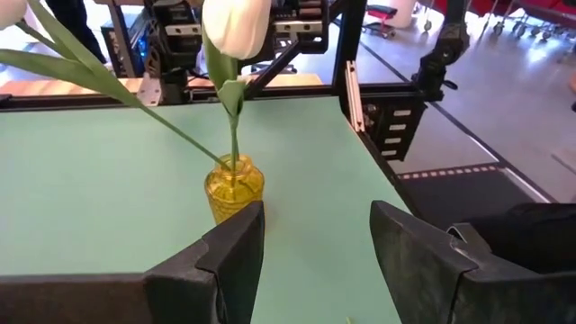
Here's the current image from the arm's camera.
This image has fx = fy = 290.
- Is the yellow vase left or right of the gripper, and by how much? (Unit: cm) Reply in plain English.
- Around 7.9 cm to the left.
- Is the white tulip bud at pixel column 235, row 18 left or right of the gripper, and by how much? (Unit: cm) Reply in plain English.
- Around 3.7 cm to the left.
- would 40 cm of forward travel leave the gripper short of the yellow vase
Reply YES or NO.
- NO.
